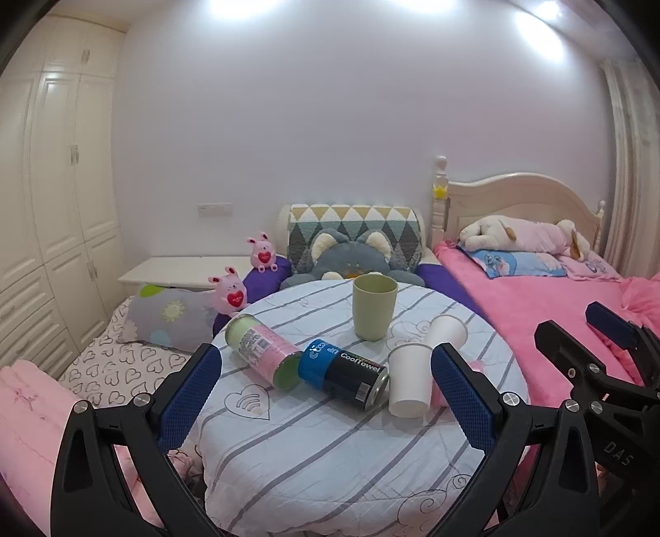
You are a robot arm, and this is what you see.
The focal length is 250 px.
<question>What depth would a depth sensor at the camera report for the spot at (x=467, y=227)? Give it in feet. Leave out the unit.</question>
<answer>4.0</answer>
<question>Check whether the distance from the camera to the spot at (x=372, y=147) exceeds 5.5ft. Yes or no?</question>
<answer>no</answer>
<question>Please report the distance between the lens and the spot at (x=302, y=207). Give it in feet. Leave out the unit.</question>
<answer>4.3</answer>
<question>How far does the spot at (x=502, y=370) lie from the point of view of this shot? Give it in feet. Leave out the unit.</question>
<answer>1.1</answer>
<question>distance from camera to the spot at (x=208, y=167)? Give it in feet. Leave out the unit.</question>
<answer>4.3</answer>
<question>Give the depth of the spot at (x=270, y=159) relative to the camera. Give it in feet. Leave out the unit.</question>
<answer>4.2</answer>
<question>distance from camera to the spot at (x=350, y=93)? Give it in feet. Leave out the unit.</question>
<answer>3.6</answer>
